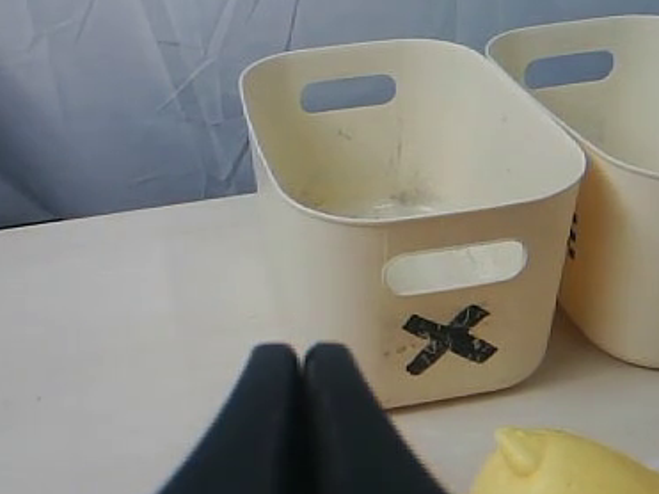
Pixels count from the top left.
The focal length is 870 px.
**Question:** is point (256, 4) behind point (626, 491) depth-wise
**Answer:** Yes

**Question:** Tell me the distance from the viewpoint to point (382, 276). Use mm. No need to be exact.
**Answer:** 459 millimeters

**Question:** Do you think point (95, 198) or point (23, 310) is closer to the camera?
**Answer:** Point (23, 310)

**Question:** What's the distance to point (448, 61) from the camera position? Use mm. No need to be exact.
**Answer:** 640 millimeters

**Question:** Tell me the distance from the camera to point (597, 111). Use mm. No need to be exact.
**Answer:** 721 millimeters

**Question:** Give the 3D distance separating point (95, 198) and point (23, 310). Use mm. No need to be exact.
**Answer:** 315 millimeters

